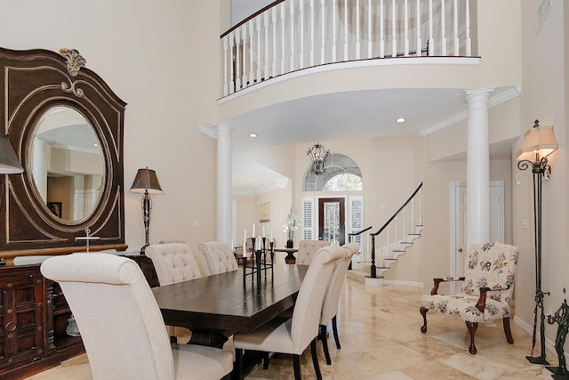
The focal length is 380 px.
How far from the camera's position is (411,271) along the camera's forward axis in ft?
25.5

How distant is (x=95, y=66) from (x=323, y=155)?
6.28m

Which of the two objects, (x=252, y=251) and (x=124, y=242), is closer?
(x=252, y=251)

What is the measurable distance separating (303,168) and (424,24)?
4917 mm

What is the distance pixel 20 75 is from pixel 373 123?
14.0 feet

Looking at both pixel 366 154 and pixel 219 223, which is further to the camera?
pixel 366 154

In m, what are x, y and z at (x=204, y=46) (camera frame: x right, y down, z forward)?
(-1.23, -2.18, 5.82)

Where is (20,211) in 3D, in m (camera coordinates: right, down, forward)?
(-2.23, 0.18, 3.22)

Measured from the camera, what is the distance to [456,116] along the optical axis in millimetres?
5309

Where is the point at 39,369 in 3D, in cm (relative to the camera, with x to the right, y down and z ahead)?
(-193, 141, 300)

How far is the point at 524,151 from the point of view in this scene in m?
3.63

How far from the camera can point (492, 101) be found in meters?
4.70

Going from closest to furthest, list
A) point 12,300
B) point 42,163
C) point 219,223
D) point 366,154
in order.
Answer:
point 12,300 → point 42,163 → point 219,223 → point 366,154

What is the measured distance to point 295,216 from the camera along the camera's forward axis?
9031 mm

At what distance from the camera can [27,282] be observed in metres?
2.97

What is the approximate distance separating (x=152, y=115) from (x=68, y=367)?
2.97 metres

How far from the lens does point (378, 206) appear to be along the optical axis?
8984 mm

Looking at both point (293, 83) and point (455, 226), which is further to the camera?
point (455, 226)

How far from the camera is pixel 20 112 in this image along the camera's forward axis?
328 centimetres

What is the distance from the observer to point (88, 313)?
171 cm

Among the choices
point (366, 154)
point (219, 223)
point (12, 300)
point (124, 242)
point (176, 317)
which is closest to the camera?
point (176, 317)

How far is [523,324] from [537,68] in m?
2.84

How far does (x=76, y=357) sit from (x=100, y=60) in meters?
3.00
